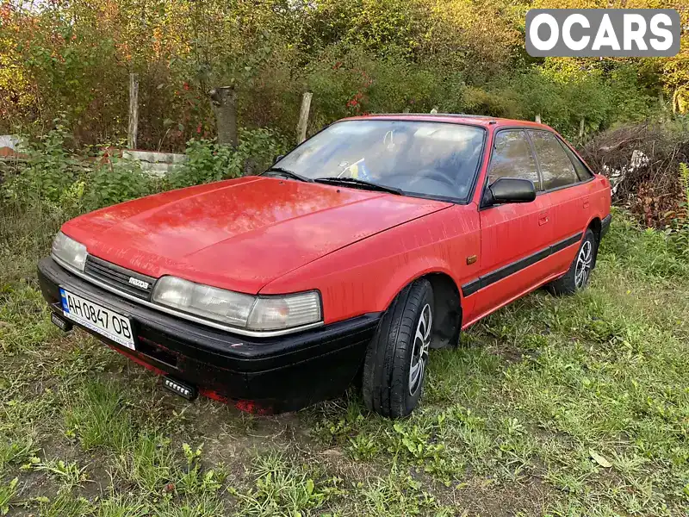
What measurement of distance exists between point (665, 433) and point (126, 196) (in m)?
4.39

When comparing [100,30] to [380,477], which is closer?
[380,477]

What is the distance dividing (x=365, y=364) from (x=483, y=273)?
1.00 metres

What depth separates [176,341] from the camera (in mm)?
1918

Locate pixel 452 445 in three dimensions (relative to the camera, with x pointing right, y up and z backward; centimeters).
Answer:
(50, -87, -239)

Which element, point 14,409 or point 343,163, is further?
point 343,163

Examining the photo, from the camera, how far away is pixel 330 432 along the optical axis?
7.80 feet

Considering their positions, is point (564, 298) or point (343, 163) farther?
point (564, 298)

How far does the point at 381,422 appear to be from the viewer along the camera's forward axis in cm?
246

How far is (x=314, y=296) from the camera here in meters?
1.94

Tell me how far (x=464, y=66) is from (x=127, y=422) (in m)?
15.1

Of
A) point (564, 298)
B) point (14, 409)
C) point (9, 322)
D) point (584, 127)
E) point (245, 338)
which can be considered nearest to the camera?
point (245, 338)

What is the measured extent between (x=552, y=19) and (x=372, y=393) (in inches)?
610

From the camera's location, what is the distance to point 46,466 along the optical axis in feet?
6.81

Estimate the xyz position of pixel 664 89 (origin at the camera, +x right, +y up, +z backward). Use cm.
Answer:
(1013, 536, -1625)

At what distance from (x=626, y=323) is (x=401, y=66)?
8.86 meters

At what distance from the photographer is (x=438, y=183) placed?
9.46 feet

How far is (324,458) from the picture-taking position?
7.38 feet

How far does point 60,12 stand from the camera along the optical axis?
6461 millimetres

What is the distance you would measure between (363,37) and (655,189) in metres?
9.79

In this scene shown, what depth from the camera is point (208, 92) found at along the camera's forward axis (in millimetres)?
6168

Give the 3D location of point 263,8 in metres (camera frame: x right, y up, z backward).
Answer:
(-1.31, 4.04, -8.28)

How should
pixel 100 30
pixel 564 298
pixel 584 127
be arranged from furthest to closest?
1. pixel 584 127
2. pixel 100 30
3. pixel 564 298
